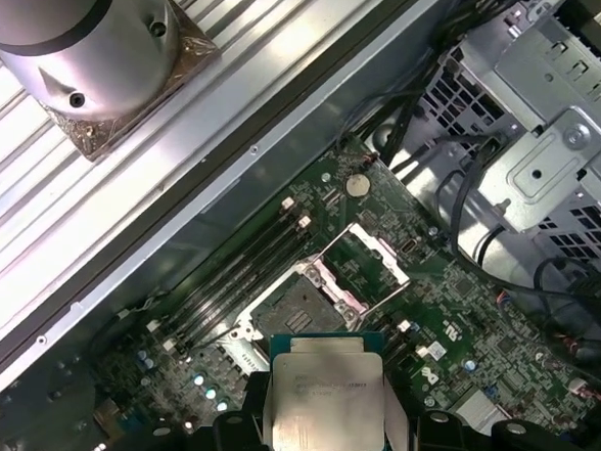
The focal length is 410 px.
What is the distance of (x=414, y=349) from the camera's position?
319mm

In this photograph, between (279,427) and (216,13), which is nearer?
(279,427)

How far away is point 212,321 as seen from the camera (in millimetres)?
334

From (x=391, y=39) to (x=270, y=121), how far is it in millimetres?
74

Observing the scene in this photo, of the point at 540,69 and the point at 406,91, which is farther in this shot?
the point at 406,91

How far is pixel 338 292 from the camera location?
1.074 feet

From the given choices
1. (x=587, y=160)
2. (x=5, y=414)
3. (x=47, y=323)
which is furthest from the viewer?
(x=587, y=160)

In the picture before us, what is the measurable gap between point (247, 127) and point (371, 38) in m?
0.076

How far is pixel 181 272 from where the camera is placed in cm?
34.0

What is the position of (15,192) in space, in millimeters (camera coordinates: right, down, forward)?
(-266, -31, 378)

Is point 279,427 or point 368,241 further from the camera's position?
point 368,241

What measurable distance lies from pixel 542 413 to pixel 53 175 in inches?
18.78

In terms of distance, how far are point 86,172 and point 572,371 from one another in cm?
46.1

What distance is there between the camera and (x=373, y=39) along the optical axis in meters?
0.202

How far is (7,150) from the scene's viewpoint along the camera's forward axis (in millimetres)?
382

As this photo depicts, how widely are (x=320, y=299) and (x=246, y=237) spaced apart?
0.080 metres

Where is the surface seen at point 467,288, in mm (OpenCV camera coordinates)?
(139, 53, 335)

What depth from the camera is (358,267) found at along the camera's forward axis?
1.113ft

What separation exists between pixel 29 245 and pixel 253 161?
29.1 centimetres

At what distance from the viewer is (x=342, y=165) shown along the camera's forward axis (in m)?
0.348

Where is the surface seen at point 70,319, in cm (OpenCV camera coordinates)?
(-11.1, 4.5, 19.5)

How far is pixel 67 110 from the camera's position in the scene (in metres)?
0.354

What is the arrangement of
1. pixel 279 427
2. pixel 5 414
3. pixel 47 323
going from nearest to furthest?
pixel 279 427, pixel 47 323, pixel 5 414
